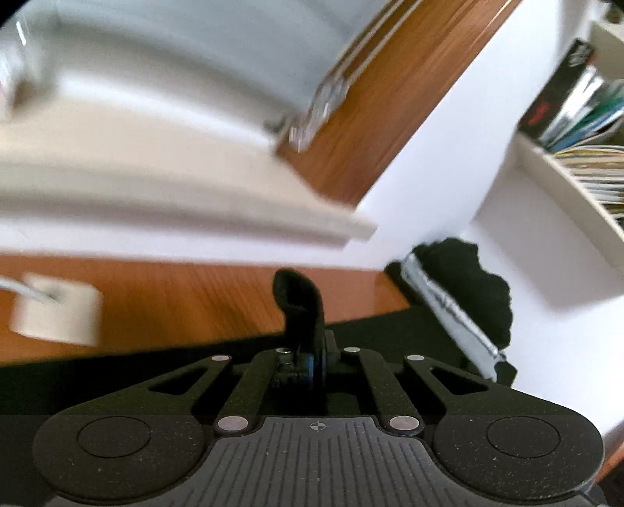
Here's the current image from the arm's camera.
**Find the depth of the spot at pixel (401, 137). Reply in plain English.**
The spot at pixel (401, 137) is at a depth of 32.0 cm.

**Please tell me whether the spot at pixel (189, 37) or the black garment @ (390, 335) is farther from the camera. Reply in plain English.**
As for the spot at pixel (189, 37) and the black garment @ (390, 335), the farther away is the black garment @ (390, 335).

**does the wooden table @ (176, 296) exceed 10 cm in distance from the camera**
yes

